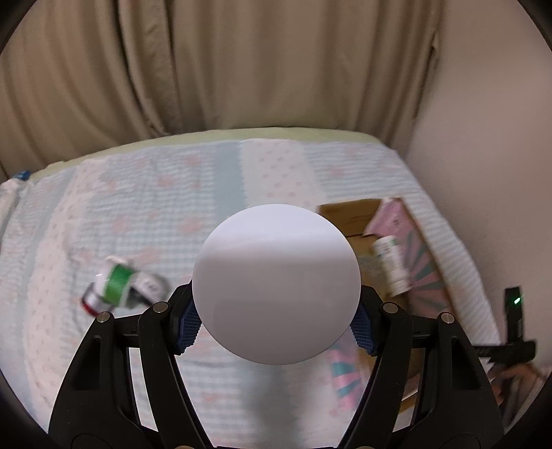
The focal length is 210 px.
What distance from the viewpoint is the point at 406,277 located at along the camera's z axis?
1.029ft

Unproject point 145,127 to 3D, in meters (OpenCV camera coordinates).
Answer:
(-0.463, -0.301, 0.607)

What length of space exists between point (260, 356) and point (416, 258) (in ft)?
1.148

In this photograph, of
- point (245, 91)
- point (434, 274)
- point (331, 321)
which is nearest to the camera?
point (331, 321)

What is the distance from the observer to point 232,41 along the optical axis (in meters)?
0.467

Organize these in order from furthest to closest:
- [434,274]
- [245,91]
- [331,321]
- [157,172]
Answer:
[245,91] > [157,172] > [434,274] > [331,321]

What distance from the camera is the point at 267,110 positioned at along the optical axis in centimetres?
63.4

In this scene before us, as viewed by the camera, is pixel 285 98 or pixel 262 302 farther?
pixel 285 98

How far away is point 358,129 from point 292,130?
327mm

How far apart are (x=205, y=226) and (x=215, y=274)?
1.153 ft

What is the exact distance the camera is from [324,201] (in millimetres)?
471

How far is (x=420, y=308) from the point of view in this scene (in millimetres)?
281

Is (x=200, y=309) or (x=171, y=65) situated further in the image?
(x=171, y=65)

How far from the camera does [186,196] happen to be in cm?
45.0

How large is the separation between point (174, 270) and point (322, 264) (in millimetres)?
339

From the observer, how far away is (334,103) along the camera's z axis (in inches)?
26.79

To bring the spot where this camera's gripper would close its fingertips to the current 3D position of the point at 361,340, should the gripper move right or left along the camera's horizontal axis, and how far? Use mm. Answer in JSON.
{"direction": "right", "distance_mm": 35}

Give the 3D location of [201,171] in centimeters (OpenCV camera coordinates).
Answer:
(-18.5, -10.3, 50.2)

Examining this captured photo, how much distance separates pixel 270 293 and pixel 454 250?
0.582 m

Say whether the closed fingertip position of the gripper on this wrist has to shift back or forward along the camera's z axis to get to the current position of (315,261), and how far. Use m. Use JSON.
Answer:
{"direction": "back", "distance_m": 0.054}

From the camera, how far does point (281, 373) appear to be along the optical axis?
0.247m

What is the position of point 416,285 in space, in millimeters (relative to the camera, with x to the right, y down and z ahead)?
(248, 128, 299)

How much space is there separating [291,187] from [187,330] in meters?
0.440

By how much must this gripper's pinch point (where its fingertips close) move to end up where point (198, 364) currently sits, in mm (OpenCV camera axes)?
(-114, 190, 110)

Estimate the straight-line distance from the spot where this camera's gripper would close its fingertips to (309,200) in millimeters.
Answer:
354

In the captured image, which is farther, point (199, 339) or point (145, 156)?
point (145, 156)

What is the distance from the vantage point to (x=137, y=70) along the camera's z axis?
43.4cm
